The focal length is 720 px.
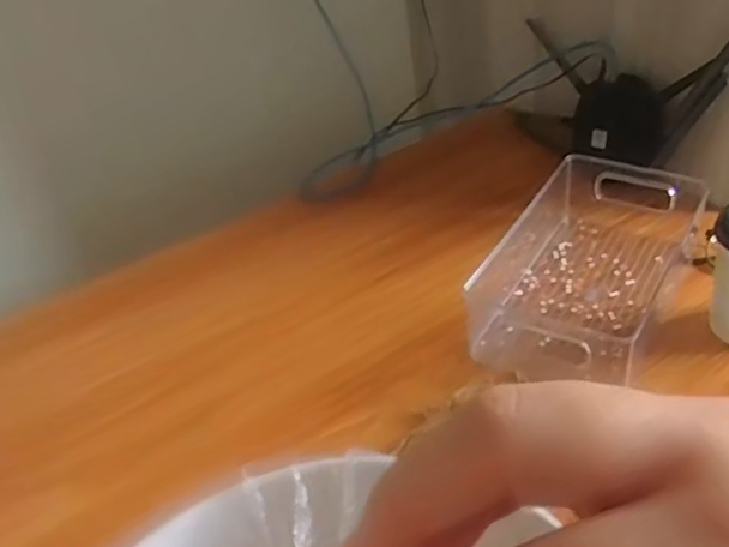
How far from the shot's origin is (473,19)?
1.008 meters

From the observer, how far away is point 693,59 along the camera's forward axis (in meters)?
0.726

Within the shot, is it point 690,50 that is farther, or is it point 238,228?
point 238,228

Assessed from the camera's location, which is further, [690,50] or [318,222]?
[318,222]

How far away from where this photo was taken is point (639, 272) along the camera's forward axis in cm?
69.4

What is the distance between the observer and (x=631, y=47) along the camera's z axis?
0.791 m

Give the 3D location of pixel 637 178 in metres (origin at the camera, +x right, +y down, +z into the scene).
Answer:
(0.283, -0.097, 0.729)

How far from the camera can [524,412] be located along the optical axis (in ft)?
0.405

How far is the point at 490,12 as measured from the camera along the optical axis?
0.975 meters

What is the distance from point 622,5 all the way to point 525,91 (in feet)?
0.646

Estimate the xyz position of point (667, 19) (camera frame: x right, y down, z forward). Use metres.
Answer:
(0.312, -0.255, 0.743)

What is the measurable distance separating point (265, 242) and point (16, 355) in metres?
0.274

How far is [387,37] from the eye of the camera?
1085 millimetres

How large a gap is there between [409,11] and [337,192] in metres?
0.346

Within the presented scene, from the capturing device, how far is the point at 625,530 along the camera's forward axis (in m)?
0.115

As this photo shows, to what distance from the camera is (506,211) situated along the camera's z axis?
0.753m

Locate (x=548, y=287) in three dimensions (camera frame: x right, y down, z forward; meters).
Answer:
(0.184, 0.015, 0.699)

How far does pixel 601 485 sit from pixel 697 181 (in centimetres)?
64.9

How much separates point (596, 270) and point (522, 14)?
1.252ft

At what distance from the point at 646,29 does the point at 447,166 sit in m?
0.269
